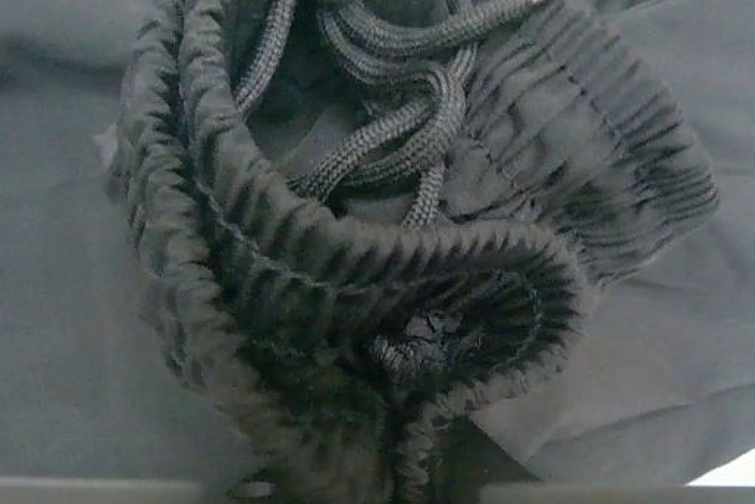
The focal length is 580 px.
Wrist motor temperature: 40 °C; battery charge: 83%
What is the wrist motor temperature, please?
40 °C
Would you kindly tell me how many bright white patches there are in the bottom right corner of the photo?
There is one bright white patch in that corner.
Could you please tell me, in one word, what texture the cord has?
Braided
Give the depth of the drawstring at (392, 71) relative to the camera. [inches]
4.7 in from the camera.
hand lined up w/ the drawstring at (392, 71) to within 1.9 in?
No.
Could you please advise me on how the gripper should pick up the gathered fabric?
Pinch a thick fold of the fabric and lift it slowly, taking care not to snag the cord.
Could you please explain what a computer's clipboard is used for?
It temporarily holds copied or cut content so that it can be pasted elsewhere.
